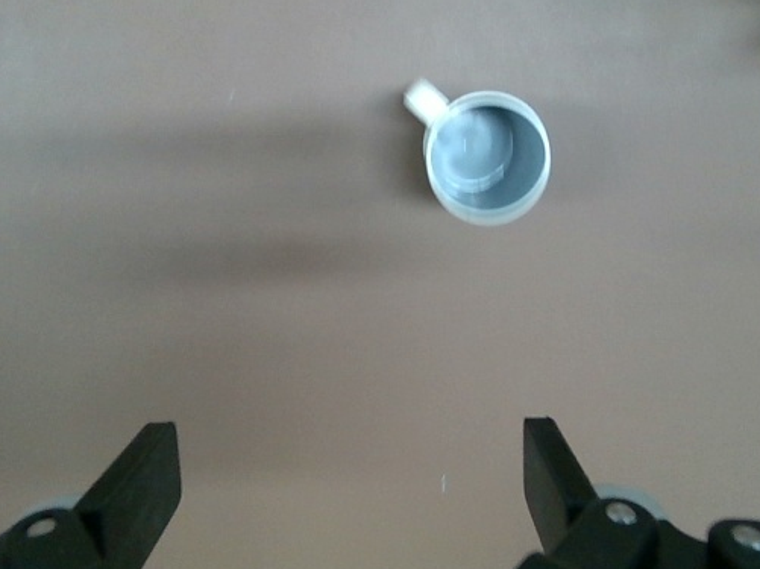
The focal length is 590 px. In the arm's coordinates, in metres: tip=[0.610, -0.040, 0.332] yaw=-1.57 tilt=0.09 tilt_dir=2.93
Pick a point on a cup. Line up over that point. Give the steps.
Cup: pixel (484, 155)
Spot straight below the gripper: (382, 207)
Gap right in the picture: about 0.083 m
Gap up in the picture: about 0.043 m
Picture right, in the arm's axes = (cos(yaw), sin(yaw)) = (cos(-1.57), sin(-1.57)) = (0.001, -1.000)
Picture up, in the arm's axes = (-sin(yaw), cos(yaw)) = (1.000, 0.001)
Move = gap right * picture right + gap up * picture up = 0.083 * (0.001, -1.000) + 0.043 * (1.000, 0.001) = (0.043, -0.083) m
Goal = tip + move = (0.610, -0.040) + (0.043, -0.083) = (0.653, -0.123) m
Length of the move = sqrt(0.043^2 + (-0.083)^2) = 0.093 m
Already lined up (within 0.02 m)? 0.093 >= 0.02, so no
